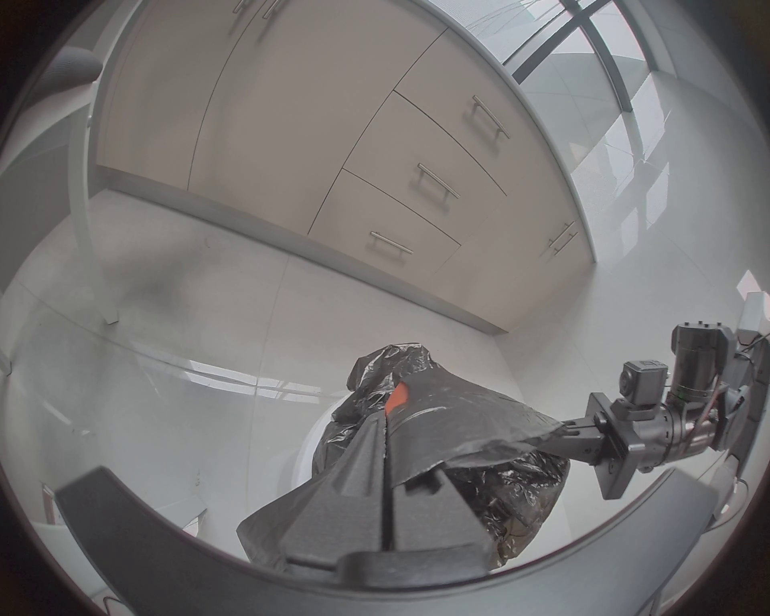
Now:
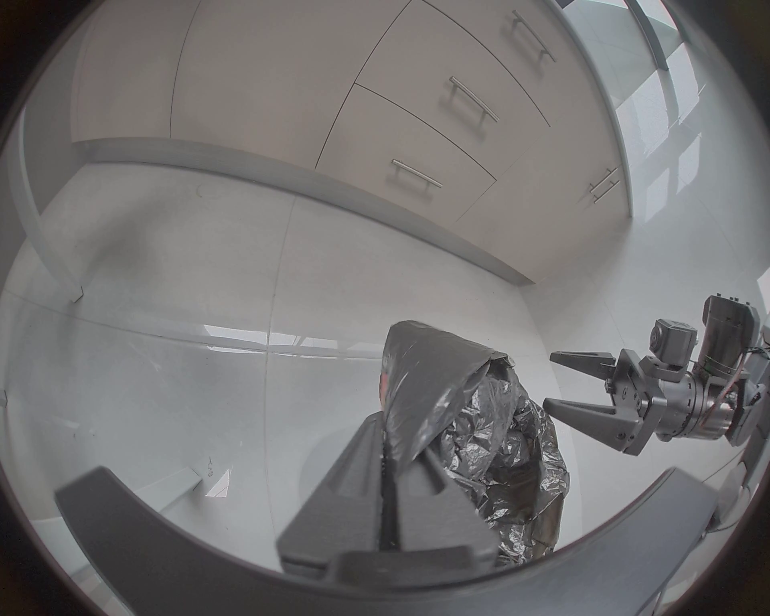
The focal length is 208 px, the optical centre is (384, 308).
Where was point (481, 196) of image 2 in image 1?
[448, 259]
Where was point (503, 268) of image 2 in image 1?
[477, 320]
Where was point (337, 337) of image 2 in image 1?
[317, 379]
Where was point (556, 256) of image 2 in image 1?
[525, 306]
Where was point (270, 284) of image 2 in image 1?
[263, 331]
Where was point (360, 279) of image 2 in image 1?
[340, 331]
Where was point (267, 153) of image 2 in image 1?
[269, 219]
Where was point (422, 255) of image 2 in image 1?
[398, 310]
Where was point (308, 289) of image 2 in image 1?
[295, 337]
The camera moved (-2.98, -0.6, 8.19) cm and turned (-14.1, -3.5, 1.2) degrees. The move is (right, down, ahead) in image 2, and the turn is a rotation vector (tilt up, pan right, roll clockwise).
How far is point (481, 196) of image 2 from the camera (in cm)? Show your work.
In image 1: (448, 259)
Lens distortion: too large to triangulate
Depth ~ 54.6 cm
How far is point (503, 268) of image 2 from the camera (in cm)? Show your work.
In image 1: (477, 320)
Lens distortion: too large to triangulate
Depth ~ 96.0 cm
